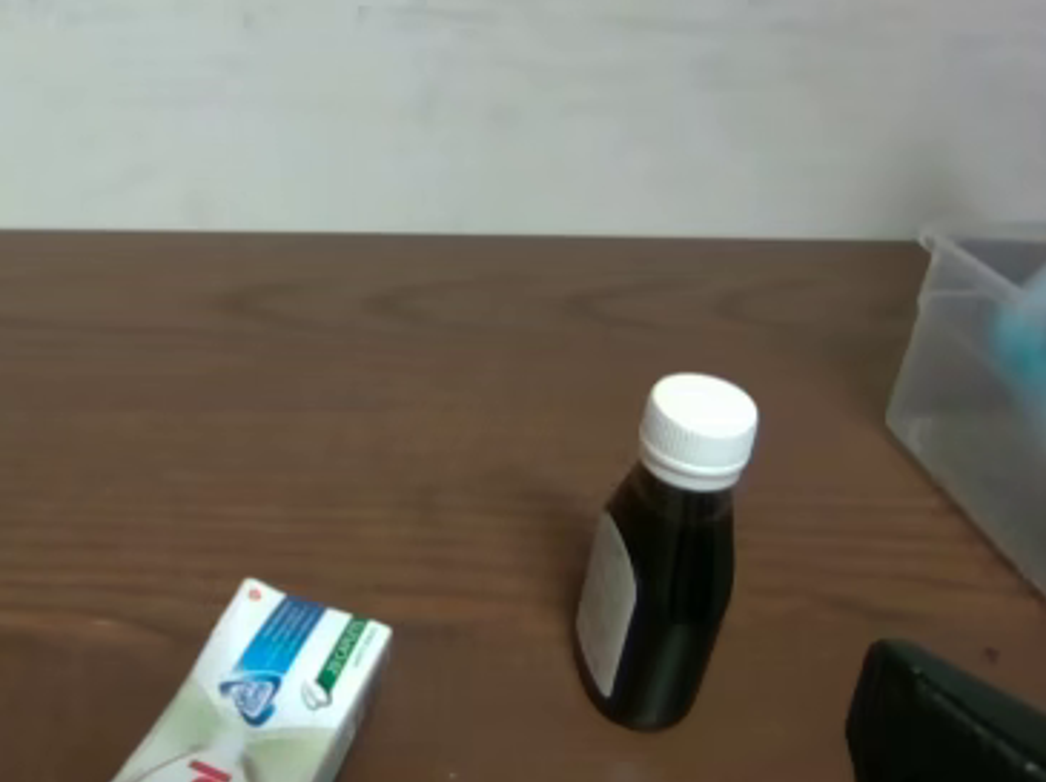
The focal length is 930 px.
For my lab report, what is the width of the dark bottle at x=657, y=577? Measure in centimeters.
4 cm
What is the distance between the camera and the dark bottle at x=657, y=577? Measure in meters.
0.27 m
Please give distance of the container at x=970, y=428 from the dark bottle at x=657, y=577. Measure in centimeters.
21 cm
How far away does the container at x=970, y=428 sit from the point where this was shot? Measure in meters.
0.39 m
